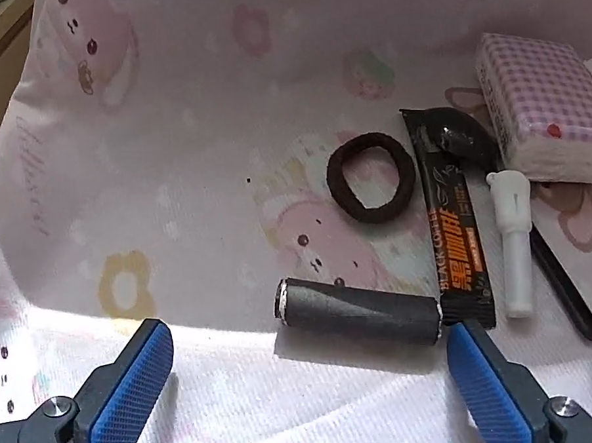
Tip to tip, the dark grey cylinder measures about 5.2 cm.
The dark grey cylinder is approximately 1.5 cm in width.
